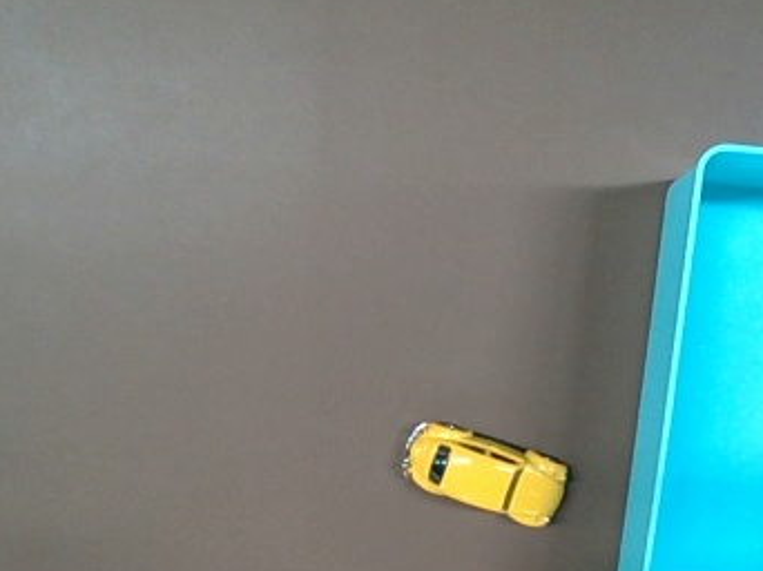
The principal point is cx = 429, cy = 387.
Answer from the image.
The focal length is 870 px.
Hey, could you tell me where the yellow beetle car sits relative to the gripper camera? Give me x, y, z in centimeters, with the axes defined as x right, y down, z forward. (1.7, 4.9, 55.8)
